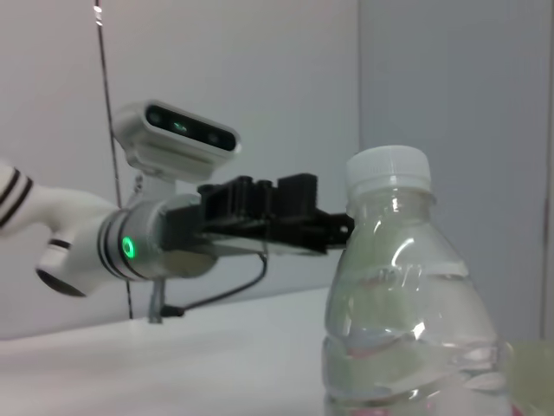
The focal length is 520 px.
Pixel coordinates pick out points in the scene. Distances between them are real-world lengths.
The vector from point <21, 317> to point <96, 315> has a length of 10.0 centimeters.
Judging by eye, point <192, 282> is 83.8 centimeters from the camera.
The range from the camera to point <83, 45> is 71.8 centimeters.
